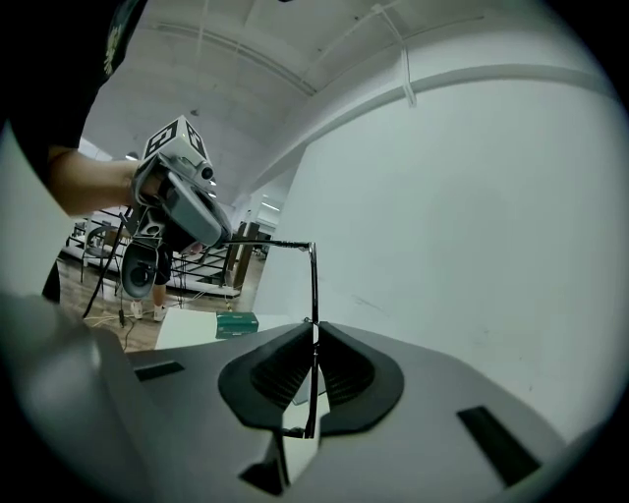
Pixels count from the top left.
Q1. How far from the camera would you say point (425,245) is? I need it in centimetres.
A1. about 39.2 centimetres

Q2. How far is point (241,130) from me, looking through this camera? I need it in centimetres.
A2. about 289.1 centimetres

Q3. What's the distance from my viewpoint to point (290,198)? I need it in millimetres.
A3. about 1237 millimetres

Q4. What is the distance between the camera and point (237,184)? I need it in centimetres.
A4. about 525.5 centimetres

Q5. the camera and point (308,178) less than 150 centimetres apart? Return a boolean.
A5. true

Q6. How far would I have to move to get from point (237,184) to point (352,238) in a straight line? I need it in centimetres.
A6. about 626.2 centimetres

